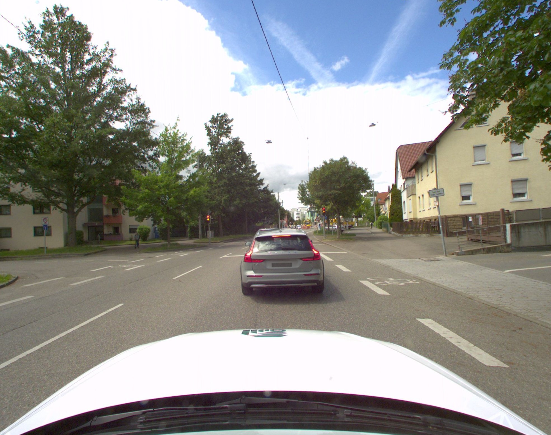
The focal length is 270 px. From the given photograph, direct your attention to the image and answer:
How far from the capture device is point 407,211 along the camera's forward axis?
36882 millimetres

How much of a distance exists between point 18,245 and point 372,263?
40.0m

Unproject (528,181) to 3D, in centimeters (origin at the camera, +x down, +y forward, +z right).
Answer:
(-263, 2162, 1886)

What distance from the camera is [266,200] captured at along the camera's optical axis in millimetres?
50457

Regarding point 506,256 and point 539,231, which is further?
point 539,231

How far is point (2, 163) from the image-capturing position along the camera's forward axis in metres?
21.7

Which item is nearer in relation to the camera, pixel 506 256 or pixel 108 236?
pixel 506 256

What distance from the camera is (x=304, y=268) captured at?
18.1 feet

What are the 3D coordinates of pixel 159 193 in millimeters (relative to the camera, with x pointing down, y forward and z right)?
(-2022, 22398, -9805)

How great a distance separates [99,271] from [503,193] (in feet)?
90.9

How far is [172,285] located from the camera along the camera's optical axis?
25.1ft

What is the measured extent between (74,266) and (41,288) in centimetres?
671

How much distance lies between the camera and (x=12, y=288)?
8.28 metres

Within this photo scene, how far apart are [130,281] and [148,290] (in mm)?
2231

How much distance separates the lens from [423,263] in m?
10.5

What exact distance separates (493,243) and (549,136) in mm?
11549

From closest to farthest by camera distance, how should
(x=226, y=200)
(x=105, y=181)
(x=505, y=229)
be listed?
(x=505, y=229) < (x=105, y=181) < (x=226, y=200)

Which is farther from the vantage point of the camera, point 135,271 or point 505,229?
point 505,229

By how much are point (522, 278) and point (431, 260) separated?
11.7ft

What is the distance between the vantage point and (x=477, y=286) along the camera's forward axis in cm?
683

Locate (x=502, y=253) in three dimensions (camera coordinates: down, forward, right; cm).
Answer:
(154, 1201, 954)

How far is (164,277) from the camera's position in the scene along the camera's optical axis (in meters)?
9.26

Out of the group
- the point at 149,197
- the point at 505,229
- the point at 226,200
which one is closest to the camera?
the point at 505,229
